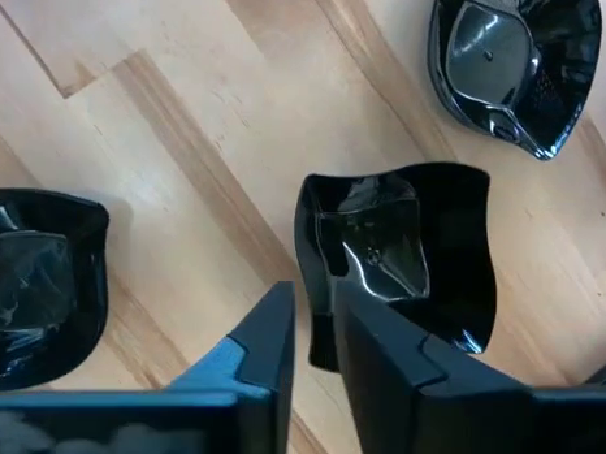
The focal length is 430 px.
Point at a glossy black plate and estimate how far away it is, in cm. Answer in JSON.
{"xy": [514, 47], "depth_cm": 19.0}
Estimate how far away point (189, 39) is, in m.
0.20
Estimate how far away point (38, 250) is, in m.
0.18
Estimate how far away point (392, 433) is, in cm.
6.7
